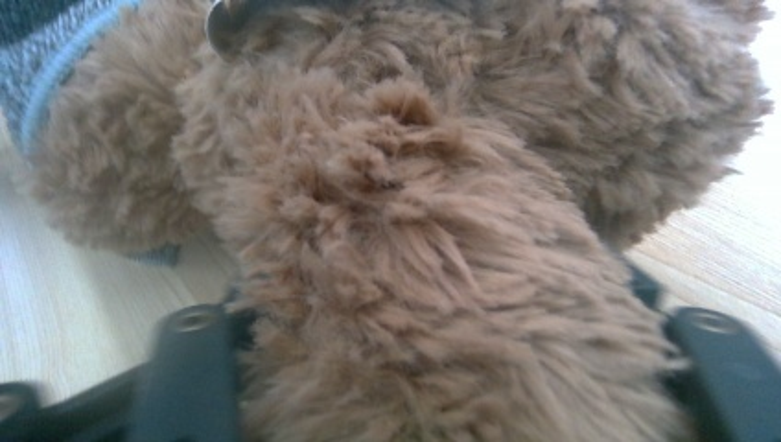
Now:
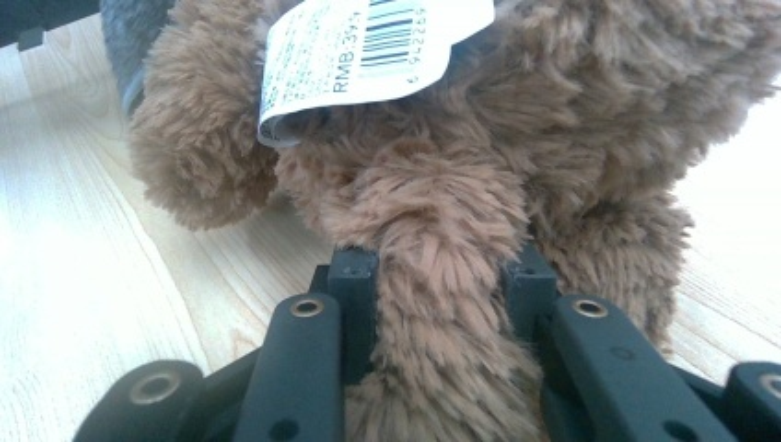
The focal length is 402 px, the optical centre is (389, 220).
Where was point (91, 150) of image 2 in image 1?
hidden
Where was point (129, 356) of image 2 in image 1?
hidden
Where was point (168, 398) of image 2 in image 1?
on the gripper
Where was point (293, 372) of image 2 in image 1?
on the gripper
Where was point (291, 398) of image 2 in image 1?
on the gripper
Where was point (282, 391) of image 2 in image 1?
on the gripper
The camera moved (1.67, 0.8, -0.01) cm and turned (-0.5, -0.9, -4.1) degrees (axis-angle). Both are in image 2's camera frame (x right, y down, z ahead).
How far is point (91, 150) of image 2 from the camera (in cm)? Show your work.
Same point in image 1: hidden, so can't triangulate
Estimated depth ≈ 24.9 cm
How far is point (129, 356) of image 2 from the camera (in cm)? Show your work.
Same point in image 1: hidden, so can't triangulate
Estimated depth ≈ 15.5 cm
